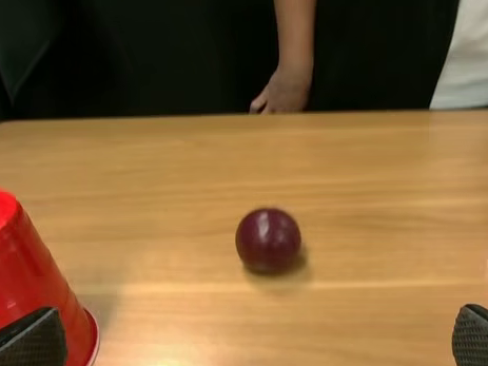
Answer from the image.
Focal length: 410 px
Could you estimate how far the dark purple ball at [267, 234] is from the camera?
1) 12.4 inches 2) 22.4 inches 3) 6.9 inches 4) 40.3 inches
1) 12.4 inches
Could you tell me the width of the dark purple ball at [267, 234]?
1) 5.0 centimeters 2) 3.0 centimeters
1) 5.0 centimeters
